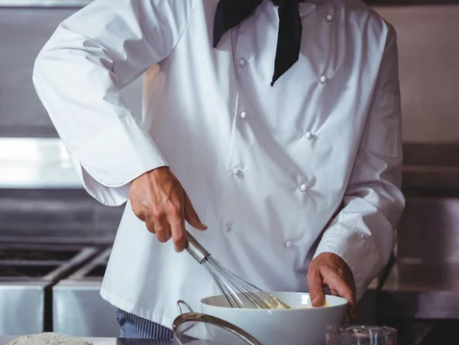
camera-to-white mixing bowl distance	2.03 metres
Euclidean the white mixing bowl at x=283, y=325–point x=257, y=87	0.65 metres
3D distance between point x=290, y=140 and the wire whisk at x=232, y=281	0.39 metres
